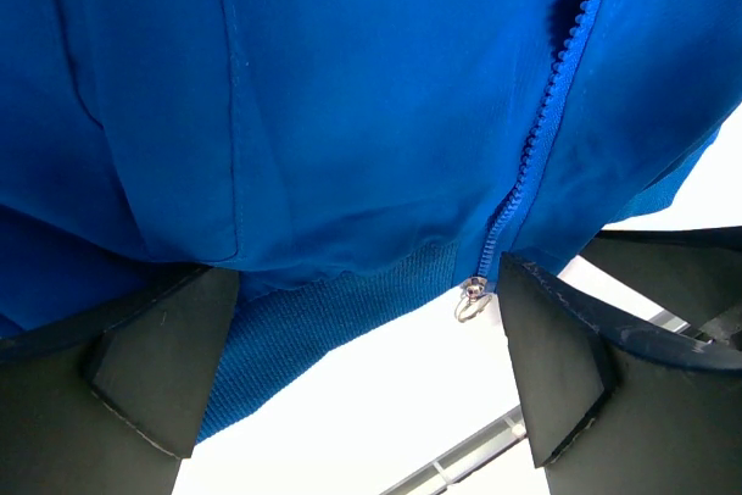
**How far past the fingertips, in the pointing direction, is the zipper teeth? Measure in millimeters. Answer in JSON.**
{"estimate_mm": 30}

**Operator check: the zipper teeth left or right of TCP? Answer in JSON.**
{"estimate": "right"}

